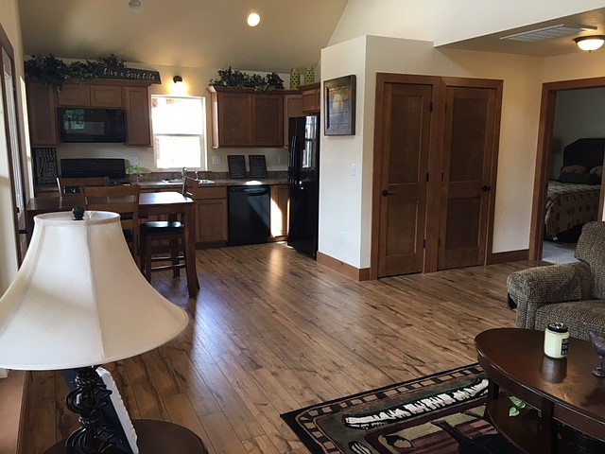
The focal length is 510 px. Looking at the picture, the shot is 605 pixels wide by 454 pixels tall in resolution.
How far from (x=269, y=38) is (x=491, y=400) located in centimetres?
557

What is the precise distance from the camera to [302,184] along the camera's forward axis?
6133mm

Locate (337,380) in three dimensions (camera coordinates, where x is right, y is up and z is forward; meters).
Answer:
(0.21, -0.91, 3.01)

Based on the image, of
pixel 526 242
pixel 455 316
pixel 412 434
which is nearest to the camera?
pixel 412 434

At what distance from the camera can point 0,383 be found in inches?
95.7

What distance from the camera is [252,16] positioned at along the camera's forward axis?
18.4 ft

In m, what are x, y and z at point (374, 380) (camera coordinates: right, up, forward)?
(0.43, -0.91, 3.01)

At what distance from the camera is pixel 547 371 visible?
2105mm

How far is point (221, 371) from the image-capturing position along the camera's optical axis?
3.13 meters

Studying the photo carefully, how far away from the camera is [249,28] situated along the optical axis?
21.1 feet

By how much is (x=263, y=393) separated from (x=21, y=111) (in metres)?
3.64

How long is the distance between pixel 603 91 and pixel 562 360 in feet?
26.9

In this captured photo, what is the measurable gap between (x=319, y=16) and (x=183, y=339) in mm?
4701

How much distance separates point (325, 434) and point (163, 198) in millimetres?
2865

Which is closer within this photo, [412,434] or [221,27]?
[412,434]

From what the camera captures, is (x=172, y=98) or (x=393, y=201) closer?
(x=393, y=201)

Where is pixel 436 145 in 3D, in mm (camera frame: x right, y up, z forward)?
(1378, 842, 5238)

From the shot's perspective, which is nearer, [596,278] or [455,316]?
[596,278]

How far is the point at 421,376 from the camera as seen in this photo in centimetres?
304

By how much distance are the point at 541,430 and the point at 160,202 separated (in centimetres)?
327

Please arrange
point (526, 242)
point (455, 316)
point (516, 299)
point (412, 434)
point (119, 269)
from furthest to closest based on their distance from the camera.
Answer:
point (526, 242) > point (455, 316) > point (516, 299) > point (412, 434) > point (119, 269)

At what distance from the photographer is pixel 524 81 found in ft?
18.5

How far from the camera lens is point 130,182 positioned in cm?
643
